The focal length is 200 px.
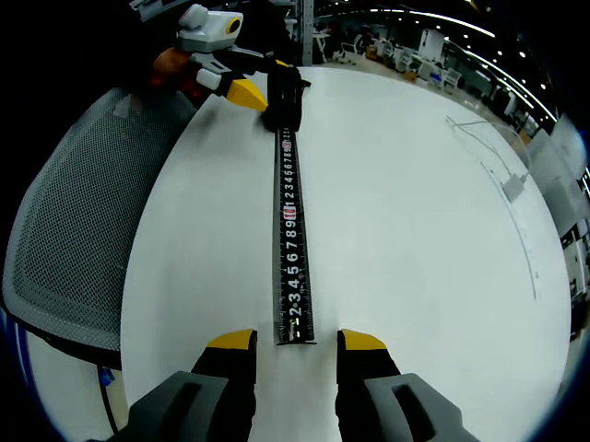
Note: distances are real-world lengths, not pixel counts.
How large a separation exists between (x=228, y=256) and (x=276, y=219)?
0.163ft

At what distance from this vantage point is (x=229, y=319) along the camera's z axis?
0.126 m

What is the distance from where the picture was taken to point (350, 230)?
163 millimetres

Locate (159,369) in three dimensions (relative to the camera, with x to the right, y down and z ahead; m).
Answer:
(-0.113, 0.111, 0.100)

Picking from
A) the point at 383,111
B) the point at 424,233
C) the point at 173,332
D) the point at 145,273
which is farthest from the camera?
the point at 383,111

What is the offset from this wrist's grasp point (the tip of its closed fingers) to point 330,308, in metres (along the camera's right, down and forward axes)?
(0.019, -0.007, 0.007)

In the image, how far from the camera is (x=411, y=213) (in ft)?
0.570

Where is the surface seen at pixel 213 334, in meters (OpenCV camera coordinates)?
(-0.062, 0.074, 0.120)

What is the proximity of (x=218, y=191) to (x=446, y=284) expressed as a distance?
23.8 cm

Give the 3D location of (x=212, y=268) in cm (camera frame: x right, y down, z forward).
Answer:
(-6.8, 2.7, 14.4)

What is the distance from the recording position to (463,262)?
0.492 ft

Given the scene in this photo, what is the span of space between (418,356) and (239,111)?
38.0cm

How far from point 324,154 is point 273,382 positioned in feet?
0.731

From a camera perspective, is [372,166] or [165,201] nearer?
[165,201]

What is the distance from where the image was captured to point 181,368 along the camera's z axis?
4.09 inches

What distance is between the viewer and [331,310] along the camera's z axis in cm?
13.2

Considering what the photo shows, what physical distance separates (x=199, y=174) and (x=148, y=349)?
0.601 ft

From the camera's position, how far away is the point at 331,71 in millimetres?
388

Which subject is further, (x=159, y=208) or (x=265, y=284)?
(x=159, y=208)

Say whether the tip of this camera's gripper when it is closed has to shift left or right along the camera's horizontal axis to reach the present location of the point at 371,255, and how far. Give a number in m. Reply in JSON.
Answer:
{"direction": "right", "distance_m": 0.057}

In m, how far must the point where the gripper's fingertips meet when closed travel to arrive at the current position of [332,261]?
0.052

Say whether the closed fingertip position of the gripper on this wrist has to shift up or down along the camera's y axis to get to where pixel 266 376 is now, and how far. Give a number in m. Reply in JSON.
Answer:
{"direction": "down", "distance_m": 0.038}

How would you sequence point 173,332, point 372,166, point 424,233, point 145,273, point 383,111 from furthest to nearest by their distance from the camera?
point 383,111, point 372,166, point 424,233, point 145,273, point 173,332

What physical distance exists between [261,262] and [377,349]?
0.102m

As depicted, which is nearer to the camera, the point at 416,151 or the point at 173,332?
the point at 173,332

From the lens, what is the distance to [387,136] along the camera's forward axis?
0.760 ft

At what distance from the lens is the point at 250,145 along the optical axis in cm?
21.0
